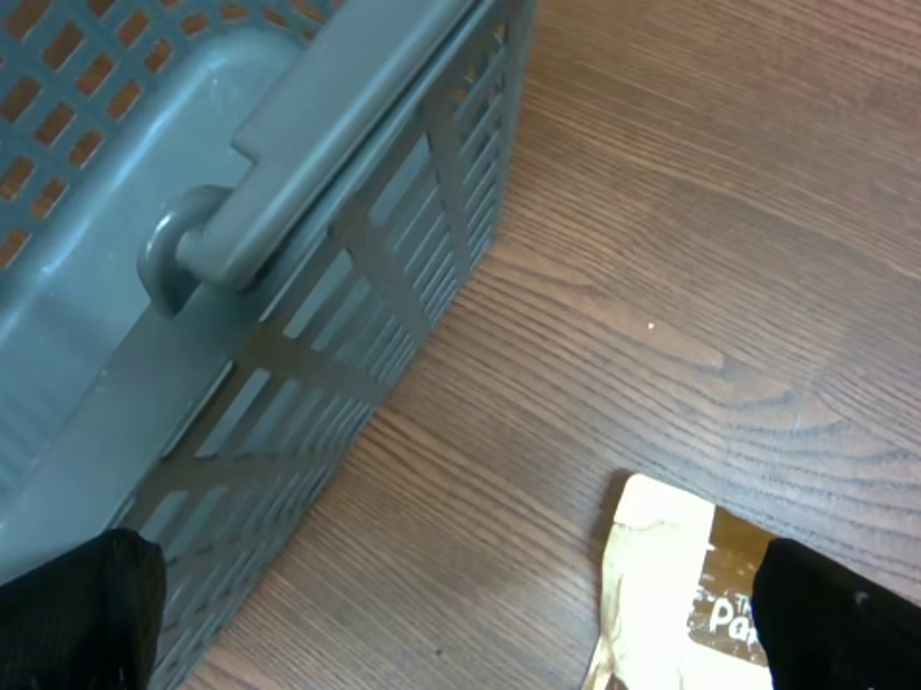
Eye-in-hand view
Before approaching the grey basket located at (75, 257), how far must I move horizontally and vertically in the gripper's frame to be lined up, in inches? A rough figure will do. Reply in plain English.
Move the gripper 9 inches to the left and 2 inches down.
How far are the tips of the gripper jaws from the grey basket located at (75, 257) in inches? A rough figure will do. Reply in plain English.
About 15 inches from the grey basket.
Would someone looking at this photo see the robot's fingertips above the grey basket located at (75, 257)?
No.
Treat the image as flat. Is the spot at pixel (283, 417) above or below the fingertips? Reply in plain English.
The spot at pixel (283, 417) appears above the fingertips in the image.
